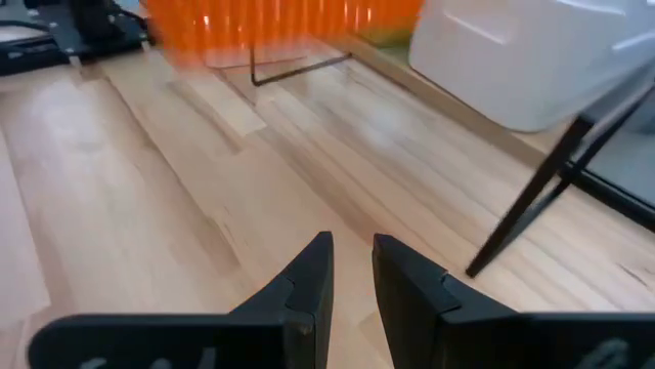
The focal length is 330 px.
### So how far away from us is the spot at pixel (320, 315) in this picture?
Approximately 0.071 metres.

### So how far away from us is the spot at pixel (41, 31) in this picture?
Approximately 0.557 metres.

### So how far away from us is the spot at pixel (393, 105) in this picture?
Approximately 0.506 metres.

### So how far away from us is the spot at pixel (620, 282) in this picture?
Approximately 0.321 metres.

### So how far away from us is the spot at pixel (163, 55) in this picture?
Approximately 0.557 metres.

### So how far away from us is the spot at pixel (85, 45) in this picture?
Approximately 0.512 metres.

